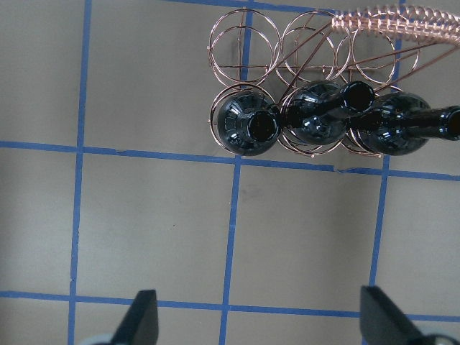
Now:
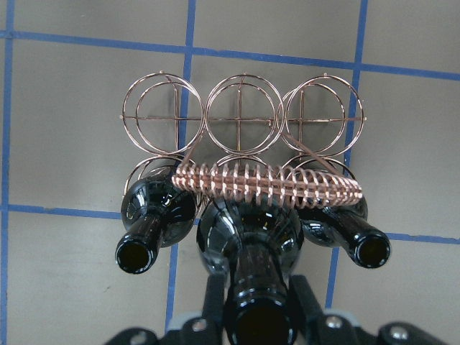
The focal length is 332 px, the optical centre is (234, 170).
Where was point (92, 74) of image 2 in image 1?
[163, 26]
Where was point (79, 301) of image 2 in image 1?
[146, 238]
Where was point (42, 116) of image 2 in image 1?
[117, 65]
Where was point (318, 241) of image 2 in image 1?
[390, 149]
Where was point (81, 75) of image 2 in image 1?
[153, 26]
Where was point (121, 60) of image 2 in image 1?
[189, 13]
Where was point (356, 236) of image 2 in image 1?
[443, 113]
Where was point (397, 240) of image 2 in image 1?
[439, 179]
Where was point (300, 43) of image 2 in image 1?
out of view
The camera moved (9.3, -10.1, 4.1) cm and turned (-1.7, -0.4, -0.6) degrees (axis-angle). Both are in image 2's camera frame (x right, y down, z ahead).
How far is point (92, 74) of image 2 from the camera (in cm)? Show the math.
Same point in image 1: (163, 26)
Lens distortion: small
With the camera's turn undone = (163, 26) rotated by (1.7, 0.4, 0.6) degrees = (166, 14)
Shift in x = 166 - 92 = 74 px
Pixels from centre = 166 - 234 = -68 px
Depth = (focal length × move right - pixels from centre × move ahead) / shift = (332 × 9.3 - (-68) × 4.1) / 74 = (3087.6 - (-278.8)) / 74 = 3366.4 / 74 = 45.5 cm
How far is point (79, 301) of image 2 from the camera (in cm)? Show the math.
Same point in image 1: (146, 238)
Lens distortion: small
With the camera's turn undone = (146, 238) rotated by (1.7, 0.4, 0.6) degrees = (148, 227)
Shift in y = 227 - 301 = -74 px
Pixels from centre = 227 - 170 = 57 px
Depth = (focal length × move down - pixels from centre × move ahead) / shift = (332 × (-10.1) - 57 × 4.1) / (-74) = (-3353.2 - 233.7) / (-74) = -3586.9 / (-74) = 48.5 cm
